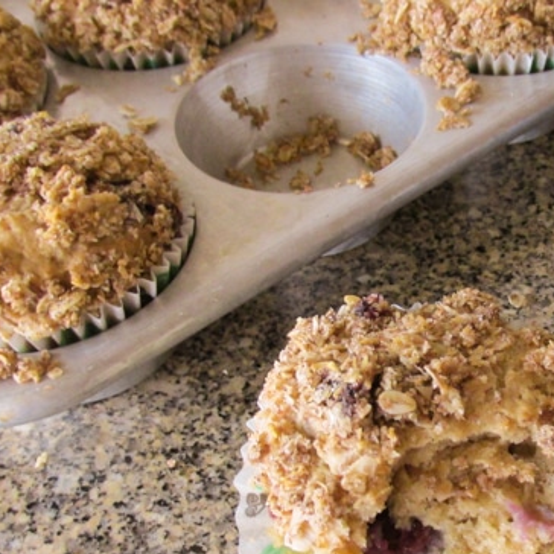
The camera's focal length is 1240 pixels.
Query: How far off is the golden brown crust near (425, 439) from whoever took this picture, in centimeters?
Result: 25.0cm
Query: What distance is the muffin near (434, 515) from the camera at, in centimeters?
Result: 25.7cm
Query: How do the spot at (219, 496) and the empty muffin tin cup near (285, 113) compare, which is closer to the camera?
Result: the spot at (219, 496)
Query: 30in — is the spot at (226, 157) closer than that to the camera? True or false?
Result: true
